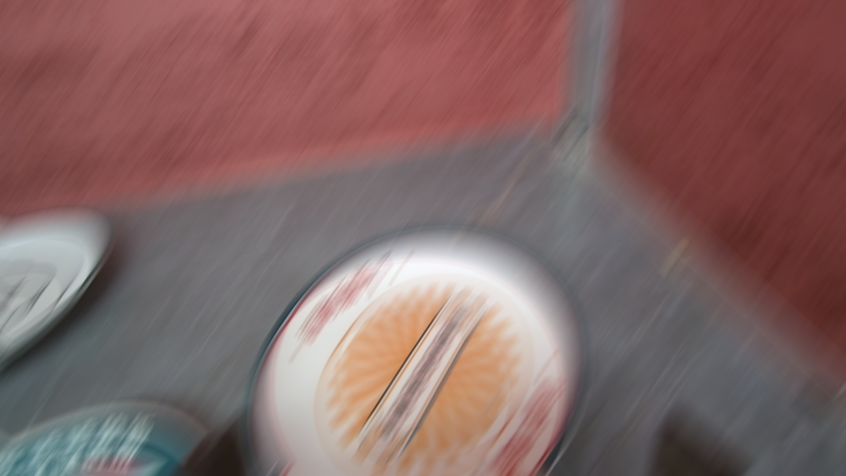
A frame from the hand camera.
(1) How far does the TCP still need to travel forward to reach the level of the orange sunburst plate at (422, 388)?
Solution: approx. 4.0 inches
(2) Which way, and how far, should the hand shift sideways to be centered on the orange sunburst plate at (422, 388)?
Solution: 0.4 inches left
